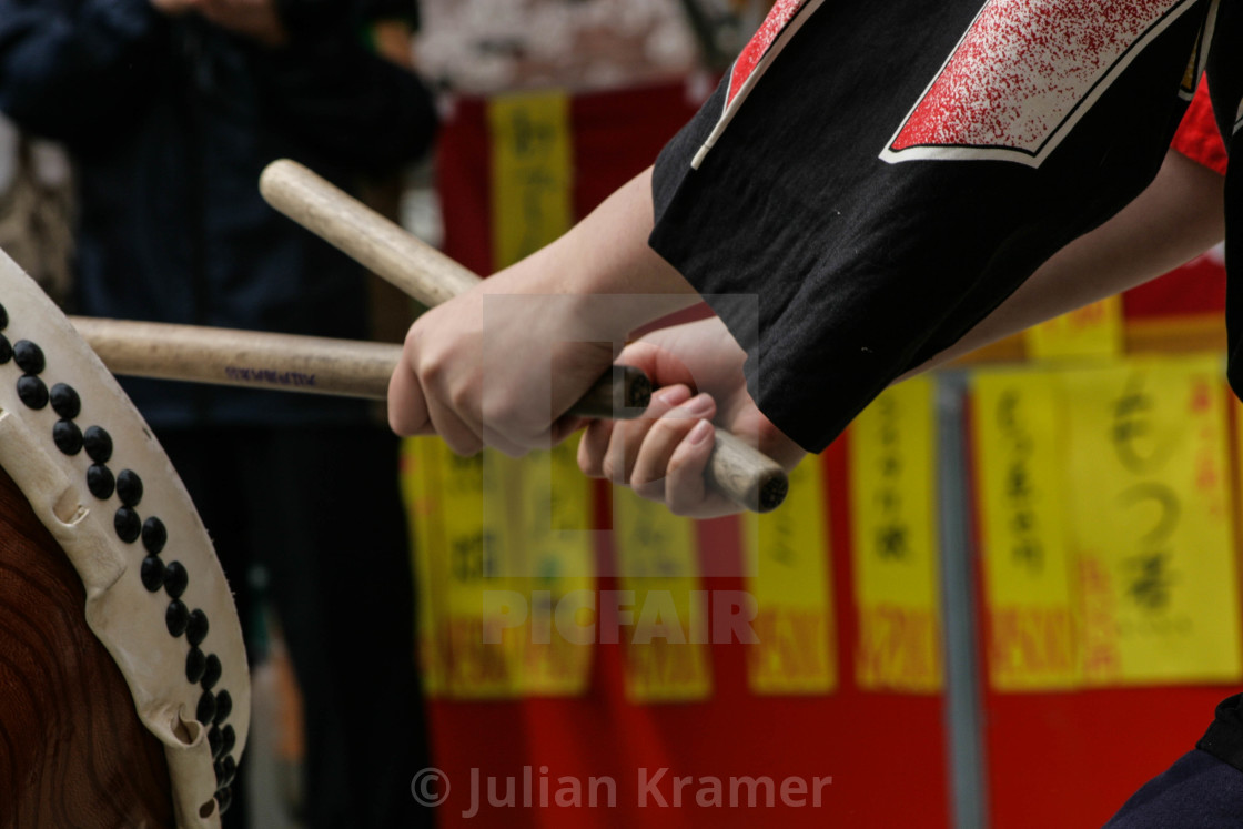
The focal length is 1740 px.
From this vantage point, how far off is the wooden drumstick at column 269, row 362? Answer in metres. Roughly is fine.
That's 1.1 m.
How long does the yellow banner at column 1026, row 532 measure from end to end? Answer in metres. Roughly is fine.
Somewhere around 0.3 m.
